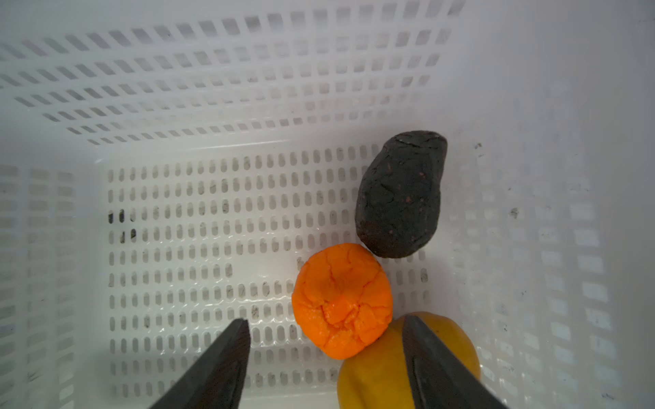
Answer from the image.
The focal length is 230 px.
If the robot's other arm moved the white basket at (208, 120) into line with this gripper, toward which side of the image would it move it?
Right.

in the frame, does the white basket at (208, 120) sit left or right of the yellow fruit at (374, 381)?
Left.

Which direction in the image, down or up, should the yellow fruit at (374, 381) be moved toward the white basket at (208, 120)?
Up.

Is 0.044 m forward too short, in the sense that the gripper's fingertips would stop short of the white basket at (208, 120)?
Yep.

